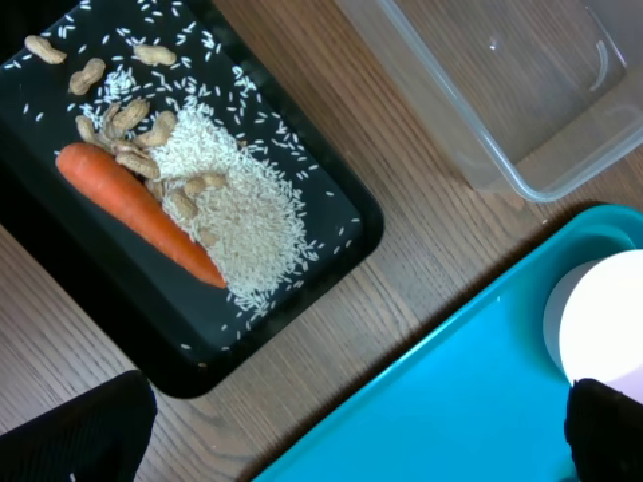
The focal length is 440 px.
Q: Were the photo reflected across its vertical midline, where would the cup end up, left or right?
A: Left.
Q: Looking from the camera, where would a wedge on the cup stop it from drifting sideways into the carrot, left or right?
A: Left.
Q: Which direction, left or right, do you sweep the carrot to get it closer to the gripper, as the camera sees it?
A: Right.
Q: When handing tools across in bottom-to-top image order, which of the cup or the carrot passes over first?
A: The cup.
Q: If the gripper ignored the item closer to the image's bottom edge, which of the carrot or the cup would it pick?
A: The carrot.
